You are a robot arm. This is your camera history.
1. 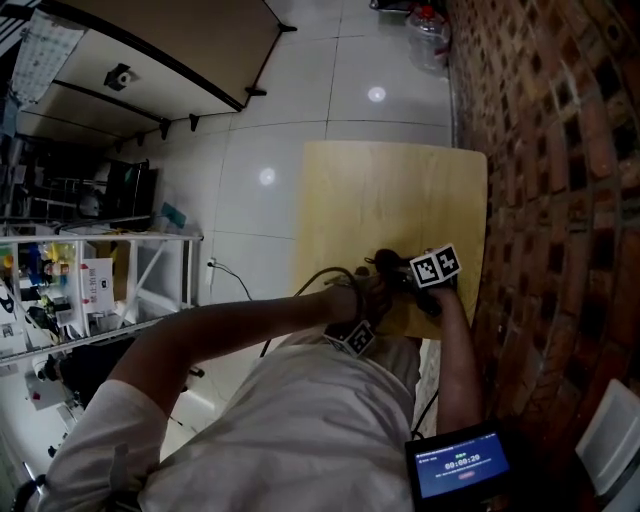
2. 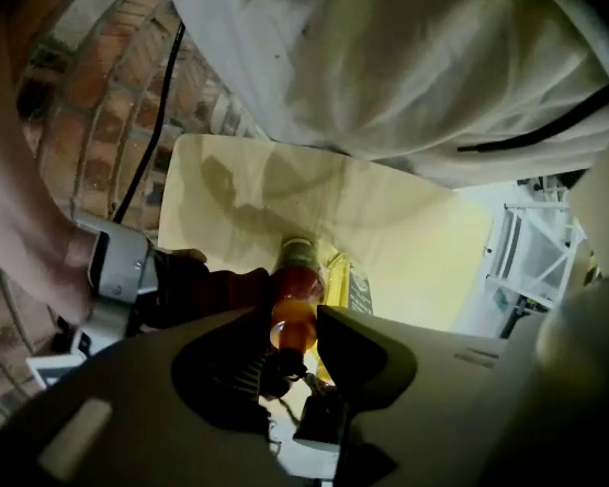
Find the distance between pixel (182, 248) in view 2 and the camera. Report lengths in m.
Close to 0.274 m.
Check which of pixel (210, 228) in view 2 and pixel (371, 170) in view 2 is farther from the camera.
pixel (210, 228) in view 2
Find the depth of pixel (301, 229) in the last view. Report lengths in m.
Roughly 0.239 m from the viewpoint.
